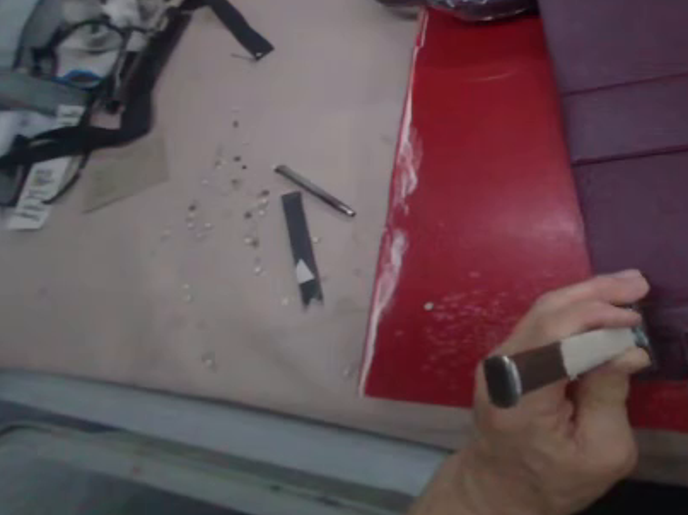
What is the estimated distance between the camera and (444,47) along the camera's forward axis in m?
0.373

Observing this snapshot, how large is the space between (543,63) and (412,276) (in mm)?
210

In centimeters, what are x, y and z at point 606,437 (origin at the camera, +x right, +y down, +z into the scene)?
(10.9, 10.0, 24.3)

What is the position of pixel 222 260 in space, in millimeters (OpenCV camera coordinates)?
(-91, -2, 503)

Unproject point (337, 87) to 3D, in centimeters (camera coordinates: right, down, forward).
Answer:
(-1.2, -19.0, 46.3)

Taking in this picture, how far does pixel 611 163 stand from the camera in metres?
0.291

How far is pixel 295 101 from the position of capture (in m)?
0.488

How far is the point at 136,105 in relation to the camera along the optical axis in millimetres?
601

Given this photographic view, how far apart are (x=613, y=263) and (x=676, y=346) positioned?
0.062 metres

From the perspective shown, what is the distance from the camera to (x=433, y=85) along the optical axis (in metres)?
0.377

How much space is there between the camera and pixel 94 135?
62.8cm

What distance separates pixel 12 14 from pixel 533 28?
0.525m

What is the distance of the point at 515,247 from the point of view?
1.086 ft

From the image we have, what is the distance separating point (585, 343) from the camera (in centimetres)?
22.4

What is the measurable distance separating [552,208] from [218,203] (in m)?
0.302

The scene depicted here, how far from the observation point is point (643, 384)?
284 mm
